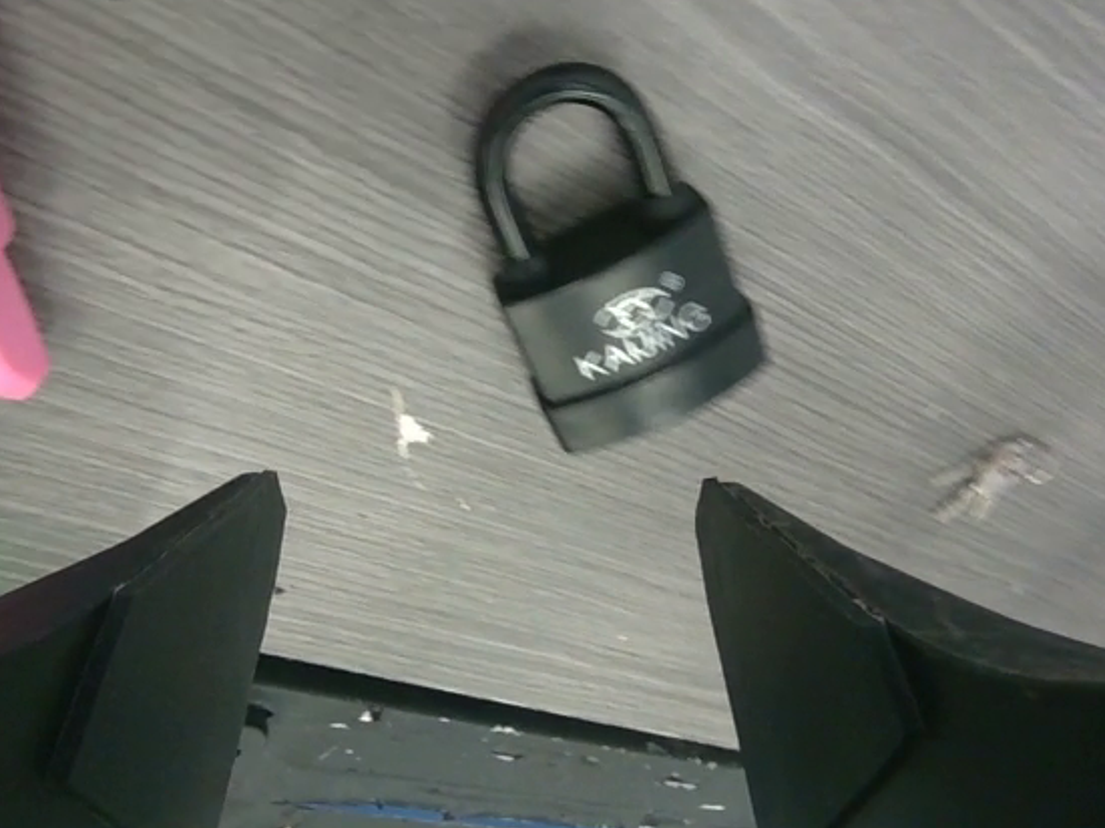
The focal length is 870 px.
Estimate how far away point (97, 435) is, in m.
0.22
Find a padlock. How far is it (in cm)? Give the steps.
Location: (629, 316)
Opposite edges: (529, 74), (672, 420)
Size in pixels = √((672 - 529)² + (420 - 74)²) = 374 px
Actual size ≈ 8.7 cm
Depth = focal length × actual size / size in pixels = 870 × 8.7 / 374 = 20.2 cm
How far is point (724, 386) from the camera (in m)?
0.21
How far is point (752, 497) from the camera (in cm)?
13.0
